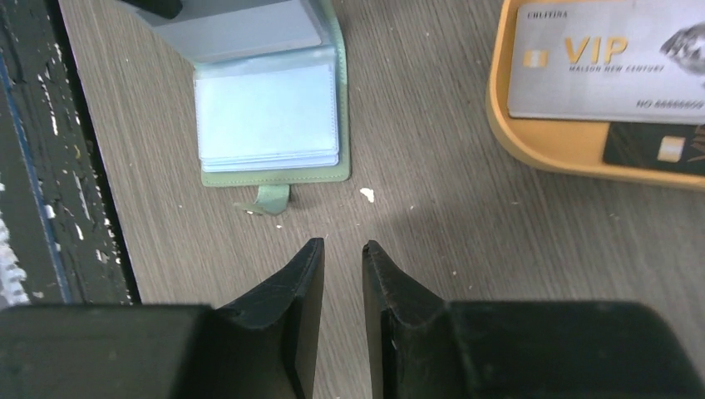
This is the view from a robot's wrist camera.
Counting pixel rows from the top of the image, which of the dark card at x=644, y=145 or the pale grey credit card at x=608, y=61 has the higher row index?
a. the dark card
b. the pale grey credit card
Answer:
a
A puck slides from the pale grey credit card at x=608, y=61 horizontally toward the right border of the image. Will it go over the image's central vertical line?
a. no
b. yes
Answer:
a
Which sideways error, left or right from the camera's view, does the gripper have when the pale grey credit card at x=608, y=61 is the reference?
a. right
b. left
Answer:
b
